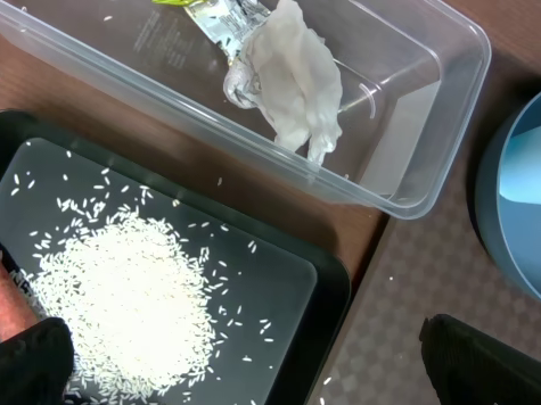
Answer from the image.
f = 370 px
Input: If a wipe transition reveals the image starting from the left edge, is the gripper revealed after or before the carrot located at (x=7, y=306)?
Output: After
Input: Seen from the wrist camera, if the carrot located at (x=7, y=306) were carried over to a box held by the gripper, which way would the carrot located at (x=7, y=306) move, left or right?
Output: Right
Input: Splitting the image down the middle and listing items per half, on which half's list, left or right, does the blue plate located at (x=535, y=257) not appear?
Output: Left
